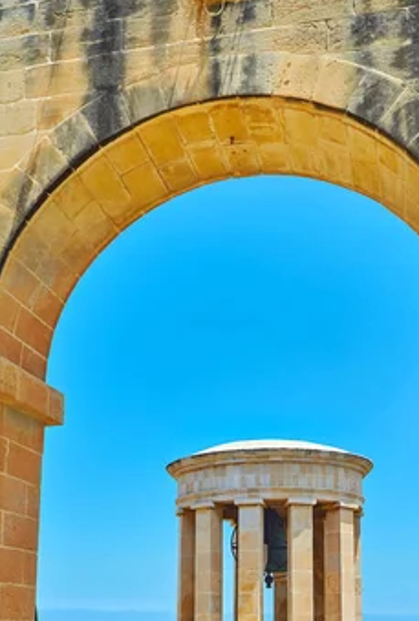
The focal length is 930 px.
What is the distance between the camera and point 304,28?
6.69 meters

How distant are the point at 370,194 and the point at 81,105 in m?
2.33

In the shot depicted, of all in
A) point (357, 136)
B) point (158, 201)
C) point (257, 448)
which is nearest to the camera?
point (357, 136)

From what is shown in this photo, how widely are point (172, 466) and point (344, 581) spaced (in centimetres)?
473

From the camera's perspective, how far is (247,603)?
1992 centimetres

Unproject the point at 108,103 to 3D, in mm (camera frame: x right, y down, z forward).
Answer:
(-724, -1502, 6924)

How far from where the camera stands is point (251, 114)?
6883 millimetres

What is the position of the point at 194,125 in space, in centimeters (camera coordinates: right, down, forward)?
(-10, -136, 698)

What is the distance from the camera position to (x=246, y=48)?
6782mm

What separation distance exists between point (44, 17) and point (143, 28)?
2.69 feet

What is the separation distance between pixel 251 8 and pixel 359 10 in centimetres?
80

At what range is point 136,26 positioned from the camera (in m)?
7.06

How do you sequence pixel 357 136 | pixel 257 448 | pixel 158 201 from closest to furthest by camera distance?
pixel 357 136
pixel 158 201
pixel 257 448

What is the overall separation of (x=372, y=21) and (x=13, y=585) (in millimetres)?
4790

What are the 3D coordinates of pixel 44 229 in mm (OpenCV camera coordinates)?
(-1223, -602, 7092)

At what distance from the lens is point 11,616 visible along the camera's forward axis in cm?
678

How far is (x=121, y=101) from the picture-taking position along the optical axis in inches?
271

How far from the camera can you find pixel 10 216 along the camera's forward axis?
273 inches

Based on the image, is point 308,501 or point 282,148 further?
point 308,501

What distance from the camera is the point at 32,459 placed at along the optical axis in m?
7.37

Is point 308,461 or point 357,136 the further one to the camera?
point 308,461

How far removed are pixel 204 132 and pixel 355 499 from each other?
15.2 metres

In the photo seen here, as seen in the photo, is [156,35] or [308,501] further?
[308,501]
